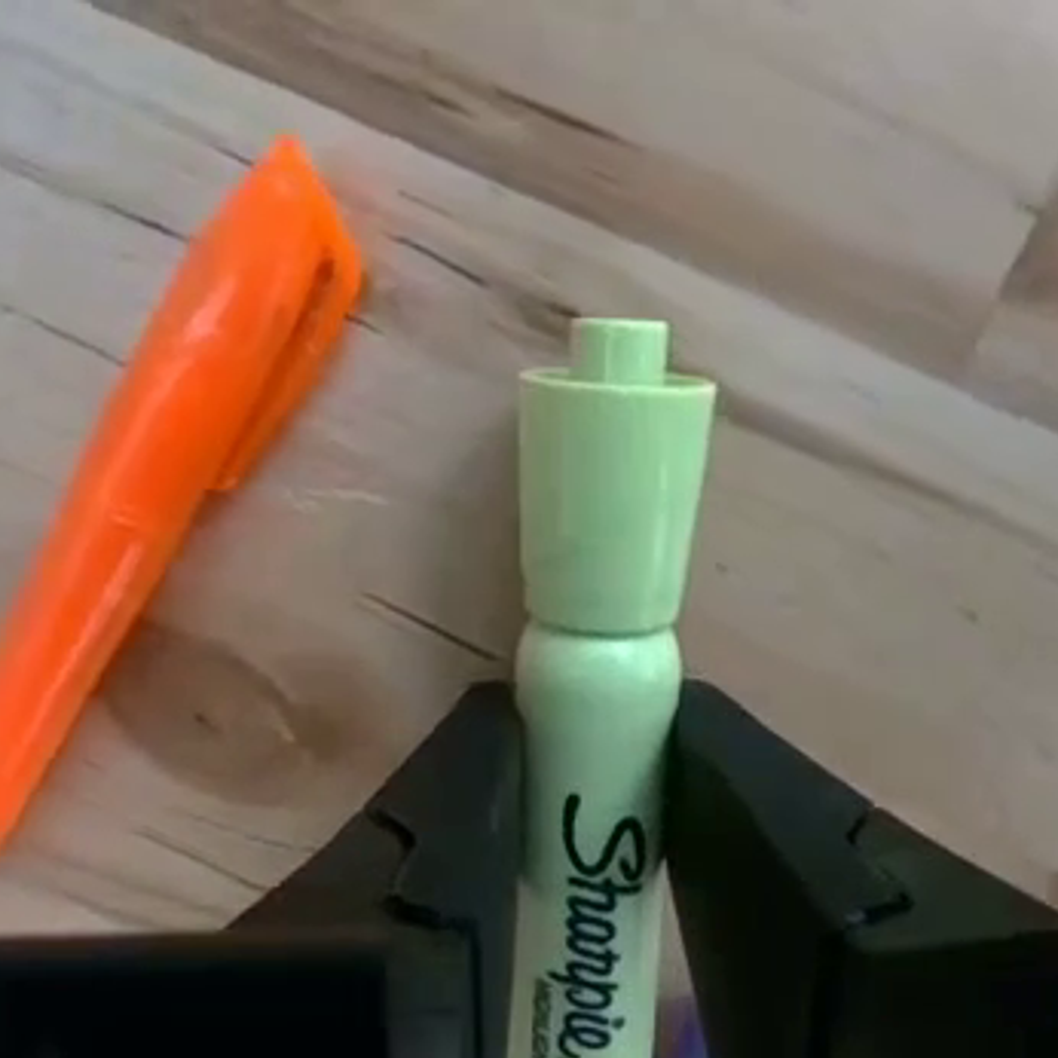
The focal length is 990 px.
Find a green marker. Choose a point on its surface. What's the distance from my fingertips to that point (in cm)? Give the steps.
Where the fingertips would meet: pixel (593, 726), depth ≈ 10.9 cm
Green marker: pixel (616, 417), depth ≈ 8.6 cm
Forward = object depth - fingertip depth = 8.6 - 10.9 = -2.3 cm
Right of the fingertips ≈ 0.0 cm
Down from the fingertips ≈ -3.1 cm
Distance = √(forward² + right² + down²) = √((-2.3)² + 0.0² + (-3.1)²) = 3.9 cm
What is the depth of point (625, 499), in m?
0.09
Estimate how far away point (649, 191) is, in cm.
9.8
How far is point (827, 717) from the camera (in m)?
0.11
